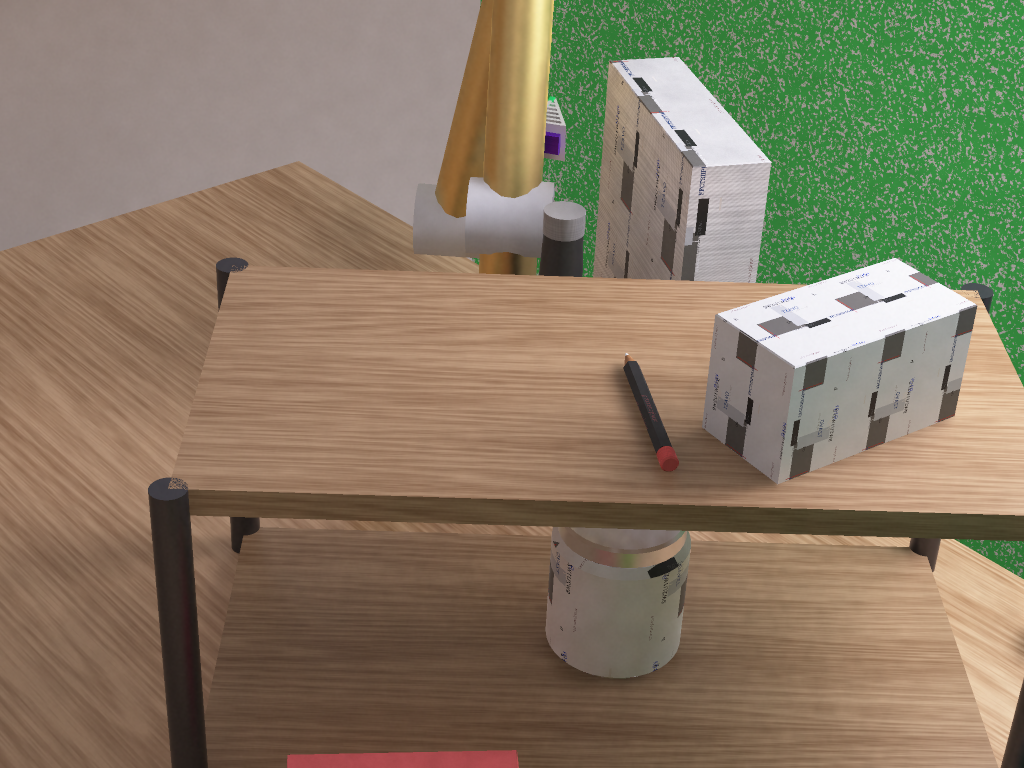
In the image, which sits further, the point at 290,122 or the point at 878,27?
the point at 290,122

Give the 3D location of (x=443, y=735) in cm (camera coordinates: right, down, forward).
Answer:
(-4.3, 21.9, 107.8)

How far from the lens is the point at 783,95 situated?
1.632m

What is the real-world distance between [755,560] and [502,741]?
264mm

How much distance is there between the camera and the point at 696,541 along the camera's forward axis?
1.260 m

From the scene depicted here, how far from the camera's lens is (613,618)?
43.13 inches

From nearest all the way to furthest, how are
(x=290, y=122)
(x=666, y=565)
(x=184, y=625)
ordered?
(x=184, y=625)
(x=666, y=565)
(x=290, y=122)

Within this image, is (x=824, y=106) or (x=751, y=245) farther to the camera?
(x=824, y=106)

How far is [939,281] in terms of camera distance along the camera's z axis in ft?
5.131

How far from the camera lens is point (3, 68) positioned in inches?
164.17

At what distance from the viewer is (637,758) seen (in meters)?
1.068

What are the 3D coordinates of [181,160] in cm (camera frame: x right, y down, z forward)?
(-71.8, -48.6, 376.8)

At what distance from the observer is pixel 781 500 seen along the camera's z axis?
0.938 meters

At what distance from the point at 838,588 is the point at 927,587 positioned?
0.064 meters

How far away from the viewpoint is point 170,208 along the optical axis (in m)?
1.722

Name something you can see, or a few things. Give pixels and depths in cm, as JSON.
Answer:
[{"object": "pencil", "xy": [650, 415], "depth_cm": 98.7}]

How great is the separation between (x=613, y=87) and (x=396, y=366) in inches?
15.39

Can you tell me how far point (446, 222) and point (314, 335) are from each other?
35.3cm
